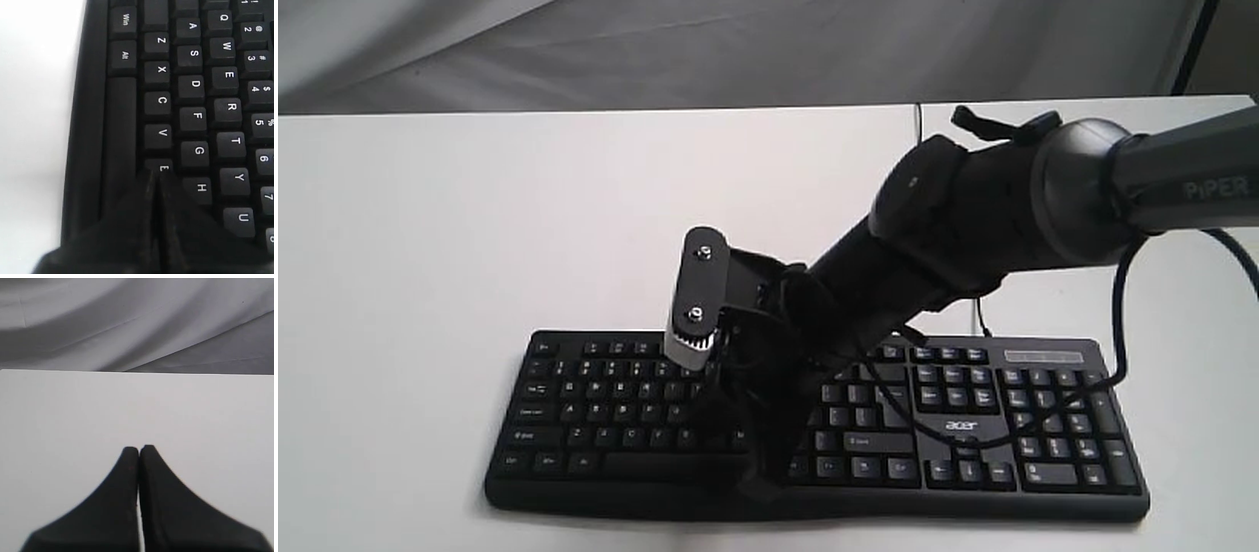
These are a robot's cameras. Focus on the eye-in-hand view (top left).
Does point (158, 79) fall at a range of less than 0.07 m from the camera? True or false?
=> False.
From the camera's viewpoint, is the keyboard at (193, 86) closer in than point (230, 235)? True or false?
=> False.
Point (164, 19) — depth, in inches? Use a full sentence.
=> The depth of point (164, 19) is 6.5 in.
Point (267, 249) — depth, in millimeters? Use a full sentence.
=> In this image, the depth of point (267, 249) is roughly 130 mm.
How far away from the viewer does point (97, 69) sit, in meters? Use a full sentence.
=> In camera coordinates, point (97, 69) has a depth of 0.165 m.
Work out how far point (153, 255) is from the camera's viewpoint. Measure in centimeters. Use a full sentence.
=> Measured from the camera, point (153, 255) is 13.4 cm away.
